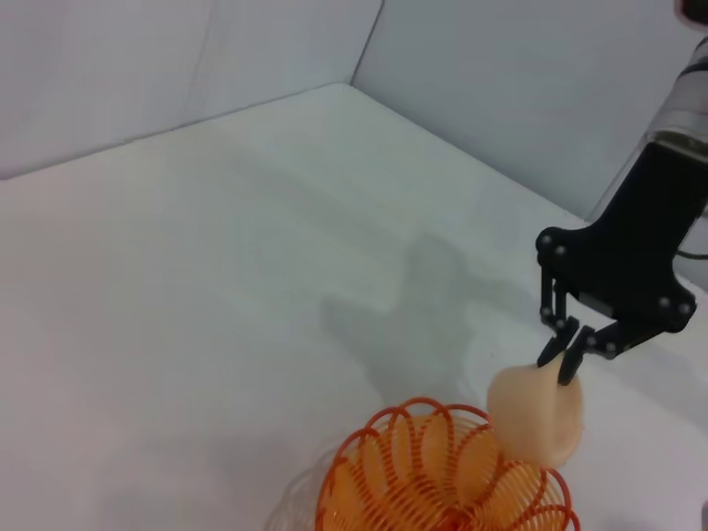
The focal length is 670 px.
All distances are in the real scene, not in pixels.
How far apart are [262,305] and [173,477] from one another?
170 millimetres

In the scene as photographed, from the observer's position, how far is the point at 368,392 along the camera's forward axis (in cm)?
48.2

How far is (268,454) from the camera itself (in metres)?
0.403

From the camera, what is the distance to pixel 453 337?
22.80 inches

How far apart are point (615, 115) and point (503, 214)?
187mm

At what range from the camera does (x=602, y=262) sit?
0.401 metres

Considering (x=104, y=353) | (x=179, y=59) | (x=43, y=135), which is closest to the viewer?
(x=104, y=353)

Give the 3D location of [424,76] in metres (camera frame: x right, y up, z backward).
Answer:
(0.110, 0.271, -0.954)

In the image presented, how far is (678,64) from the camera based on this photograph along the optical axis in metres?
0.796

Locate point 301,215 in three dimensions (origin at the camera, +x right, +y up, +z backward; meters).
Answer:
(-0.043, 0.051, -0.642)

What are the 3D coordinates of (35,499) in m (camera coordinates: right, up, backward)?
(-0.149, -0.111, -0.327)

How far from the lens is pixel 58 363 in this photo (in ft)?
1.297

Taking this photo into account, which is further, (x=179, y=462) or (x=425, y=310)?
(x=425, y=310)

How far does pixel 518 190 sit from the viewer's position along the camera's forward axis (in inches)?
36.31

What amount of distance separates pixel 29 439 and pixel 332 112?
624 mm

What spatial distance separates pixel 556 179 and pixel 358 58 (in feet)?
1.087

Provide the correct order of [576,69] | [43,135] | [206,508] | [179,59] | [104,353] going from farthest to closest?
[576,69], [179,59], [43,135], [104,353], [206,508]

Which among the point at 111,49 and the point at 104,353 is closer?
the point at 104,353

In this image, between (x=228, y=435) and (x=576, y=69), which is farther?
(x=576, y=69)

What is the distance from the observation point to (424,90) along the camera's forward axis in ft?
3.155

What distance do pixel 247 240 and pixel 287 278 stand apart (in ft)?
0.168

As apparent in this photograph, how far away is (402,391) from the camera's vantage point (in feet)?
1.631

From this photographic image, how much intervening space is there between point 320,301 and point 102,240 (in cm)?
17.1
